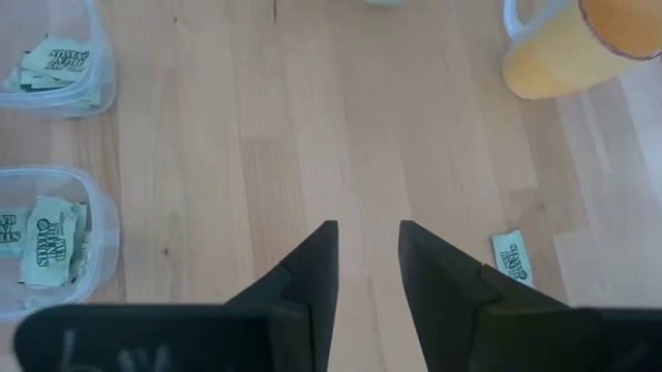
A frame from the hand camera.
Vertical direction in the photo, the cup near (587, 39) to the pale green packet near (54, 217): down.
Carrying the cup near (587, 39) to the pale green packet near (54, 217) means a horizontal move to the left in the frame.
